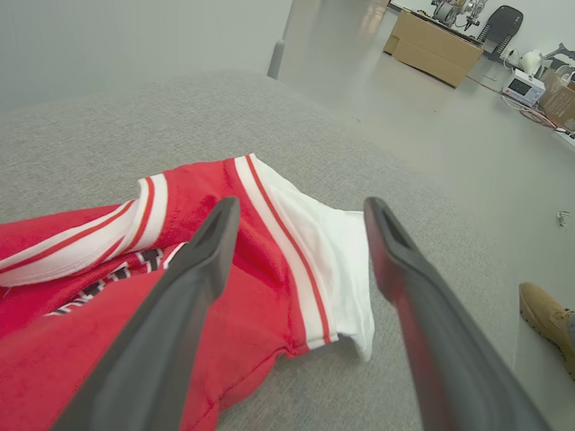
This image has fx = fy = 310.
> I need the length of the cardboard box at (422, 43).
0.615m
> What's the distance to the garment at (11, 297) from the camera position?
0.148m
